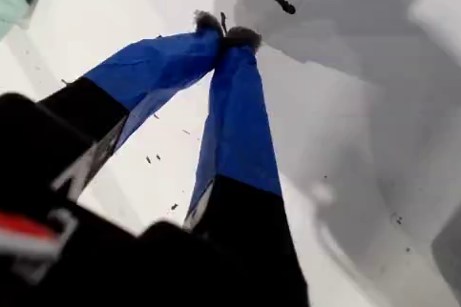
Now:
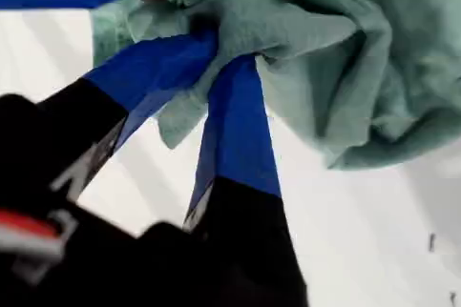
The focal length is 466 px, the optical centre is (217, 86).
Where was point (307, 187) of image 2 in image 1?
out of view
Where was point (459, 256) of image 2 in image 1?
out of view
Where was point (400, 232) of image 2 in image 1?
out of view
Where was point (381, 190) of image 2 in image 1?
out of view
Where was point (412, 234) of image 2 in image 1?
out of view
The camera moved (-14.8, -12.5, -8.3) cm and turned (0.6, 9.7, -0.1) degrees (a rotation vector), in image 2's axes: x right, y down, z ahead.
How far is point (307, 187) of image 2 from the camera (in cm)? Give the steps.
In image 1: out of view, so can't triangulate
Depth by eye ≈ 28.2 cm
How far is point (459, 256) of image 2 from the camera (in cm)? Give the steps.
In image 1: out of view, so can't triangulate
Depth by eye ≈ 23.9 cm
